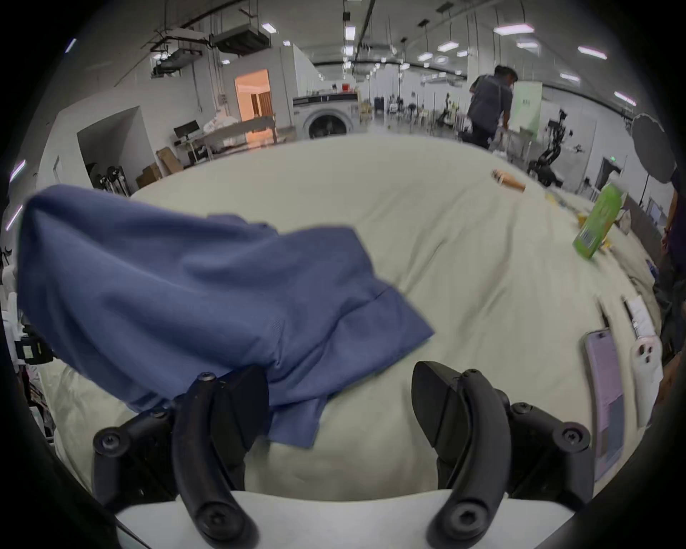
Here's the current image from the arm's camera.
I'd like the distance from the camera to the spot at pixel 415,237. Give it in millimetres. 218 millimetres, roughly.
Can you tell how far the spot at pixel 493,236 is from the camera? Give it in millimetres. About 215 millimetres from the camera.
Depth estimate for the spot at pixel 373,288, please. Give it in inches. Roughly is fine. About 6 inches.
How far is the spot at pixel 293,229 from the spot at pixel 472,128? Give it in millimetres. Estimated: 4832 millimetres.
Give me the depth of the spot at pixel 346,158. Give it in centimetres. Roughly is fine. The depth is 45 centimetres.
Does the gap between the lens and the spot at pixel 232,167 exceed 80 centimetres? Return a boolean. False
